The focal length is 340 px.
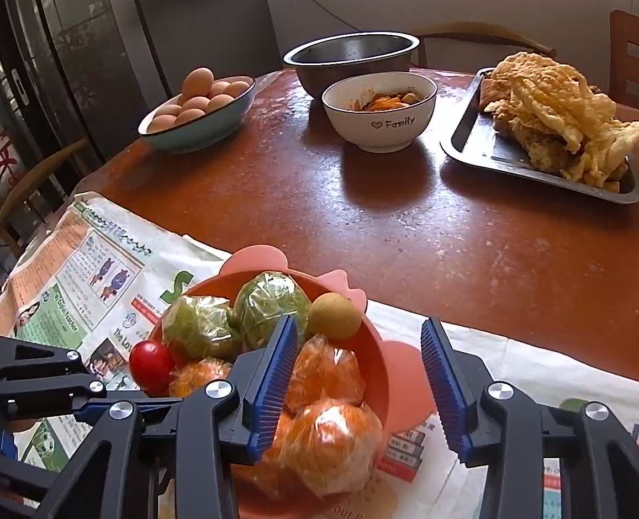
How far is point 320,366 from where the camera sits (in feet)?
0.485

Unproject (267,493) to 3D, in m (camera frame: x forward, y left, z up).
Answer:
(0.123, 0.026, -0.104)

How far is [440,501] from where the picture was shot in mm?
125

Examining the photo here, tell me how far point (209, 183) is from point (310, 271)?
0.188 meters

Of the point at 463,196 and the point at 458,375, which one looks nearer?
the point at 458,375

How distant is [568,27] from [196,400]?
122.6cm

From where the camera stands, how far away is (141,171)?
43.0 centimetres

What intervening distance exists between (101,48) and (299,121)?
714 millimetres

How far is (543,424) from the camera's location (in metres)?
0.060

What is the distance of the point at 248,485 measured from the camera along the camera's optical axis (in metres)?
0.137

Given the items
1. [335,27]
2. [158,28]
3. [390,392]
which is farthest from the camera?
[335,27]

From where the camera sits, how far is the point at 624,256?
0.179m

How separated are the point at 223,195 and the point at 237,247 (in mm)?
84

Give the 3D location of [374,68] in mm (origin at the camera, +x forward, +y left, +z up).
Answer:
(349, -60, 224)

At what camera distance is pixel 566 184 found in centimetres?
21.6

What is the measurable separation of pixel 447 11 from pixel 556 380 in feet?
3.668

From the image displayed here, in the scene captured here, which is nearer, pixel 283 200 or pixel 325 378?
pixel 325 378

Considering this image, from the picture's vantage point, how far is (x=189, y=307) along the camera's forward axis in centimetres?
18.3

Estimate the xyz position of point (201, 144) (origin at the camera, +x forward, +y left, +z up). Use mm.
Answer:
(414, 160, 150)

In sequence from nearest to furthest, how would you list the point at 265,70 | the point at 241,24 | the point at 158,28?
the point at 158,28 < the point at 241,24 < the point at 265,70

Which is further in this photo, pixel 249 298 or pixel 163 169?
pixel 163 169

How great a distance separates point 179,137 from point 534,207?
15.85 inches

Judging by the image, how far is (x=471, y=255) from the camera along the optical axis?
219 mm
